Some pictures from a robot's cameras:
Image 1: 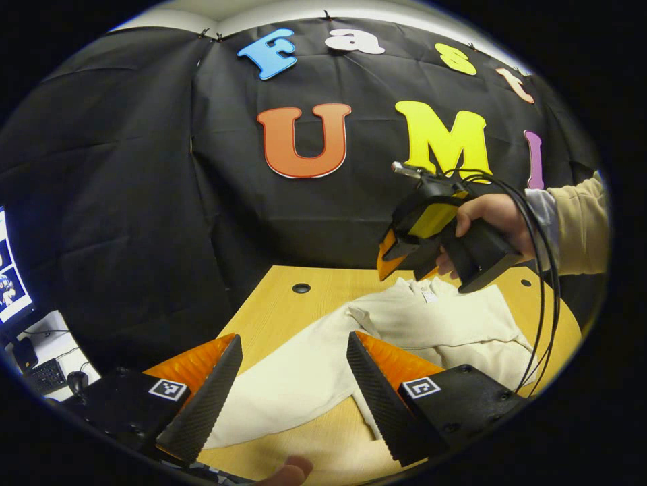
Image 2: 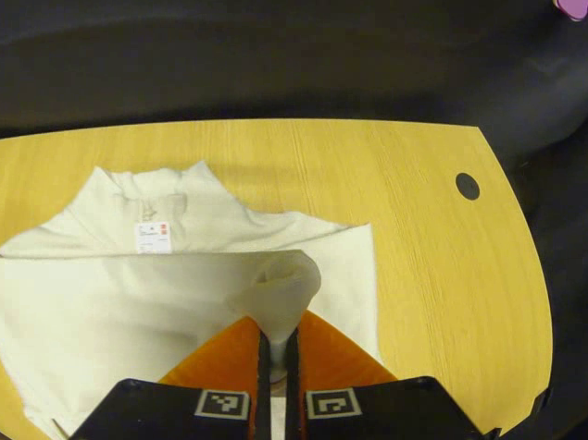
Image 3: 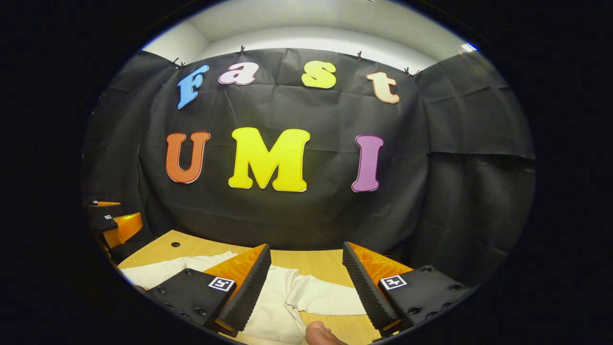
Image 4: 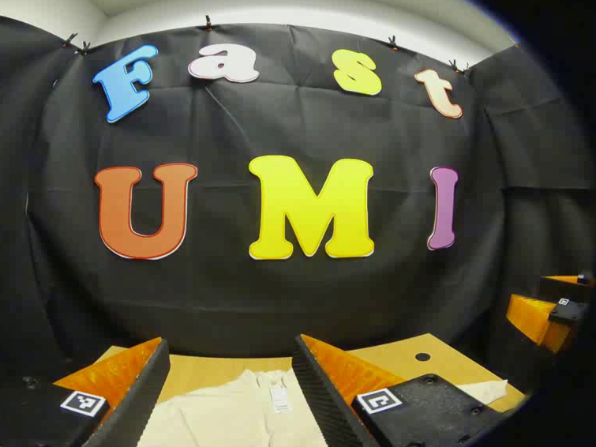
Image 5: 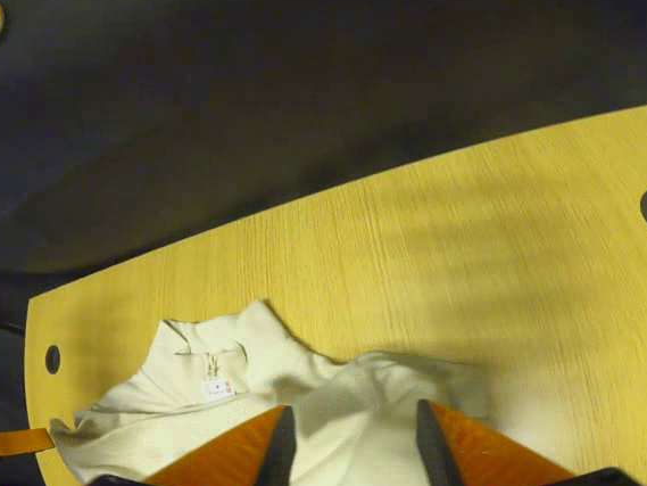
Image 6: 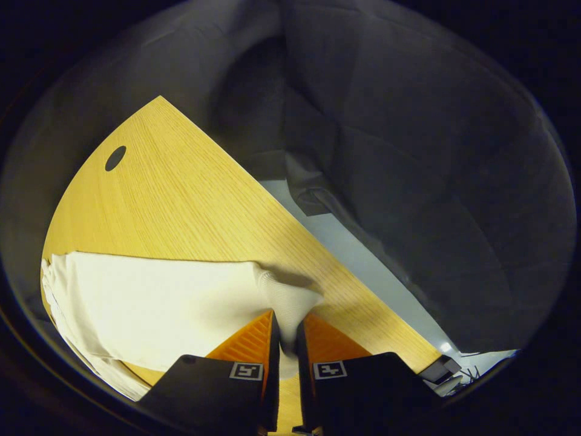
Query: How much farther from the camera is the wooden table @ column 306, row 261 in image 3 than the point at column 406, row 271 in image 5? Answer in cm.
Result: 26.9
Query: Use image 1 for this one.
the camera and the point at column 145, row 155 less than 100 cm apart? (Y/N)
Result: Y
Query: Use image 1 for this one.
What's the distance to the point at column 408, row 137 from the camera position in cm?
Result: 54.5
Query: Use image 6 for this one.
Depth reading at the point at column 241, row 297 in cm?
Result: 13.8
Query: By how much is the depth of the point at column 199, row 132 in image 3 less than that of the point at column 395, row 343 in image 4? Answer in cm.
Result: 10.0
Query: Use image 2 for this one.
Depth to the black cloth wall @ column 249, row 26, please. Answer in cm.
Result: 25.9
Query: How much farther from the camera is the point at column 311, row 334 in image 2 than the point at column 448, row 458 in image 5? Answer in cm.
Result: 3.4
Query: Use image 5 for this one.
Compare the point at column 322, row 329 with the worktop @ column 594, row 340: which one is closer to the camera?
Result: worktop @ column 594, row 340
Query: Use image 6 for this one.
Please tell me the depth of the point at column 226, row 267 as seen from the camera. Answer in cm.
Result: 14.5
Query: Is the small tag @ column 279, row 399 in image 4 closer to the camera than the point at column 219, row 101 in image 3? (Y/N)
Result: Y
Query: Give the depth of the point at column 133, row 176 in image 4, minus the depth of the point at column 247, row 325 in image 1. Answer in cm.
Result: 12.6
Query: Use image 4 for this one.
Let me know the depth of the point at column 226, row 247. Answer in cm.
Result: 61.7
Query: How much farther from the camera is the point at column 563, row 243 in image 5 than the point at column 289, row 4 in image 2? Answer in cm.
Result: 5.6
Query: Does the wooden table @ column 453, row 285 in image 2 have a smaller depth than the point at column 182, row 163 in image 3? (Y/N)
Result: Y
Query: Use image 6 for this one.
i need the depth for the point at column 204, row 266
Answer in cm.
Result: 14.5
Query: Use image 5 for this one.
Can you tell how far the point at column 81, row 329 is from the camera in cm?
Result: 47.7
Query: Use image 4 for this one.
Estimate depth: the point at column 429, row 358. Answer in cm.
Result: 60.2
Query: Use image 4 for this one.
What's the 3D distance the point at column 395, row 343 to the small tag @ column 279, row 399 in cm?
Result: 46.6
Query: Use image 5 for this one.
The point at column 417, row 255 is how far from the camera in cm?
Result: 34.0
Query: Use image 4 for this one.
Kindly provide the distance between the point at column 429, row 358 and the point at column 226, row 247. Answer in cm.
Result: 73.0
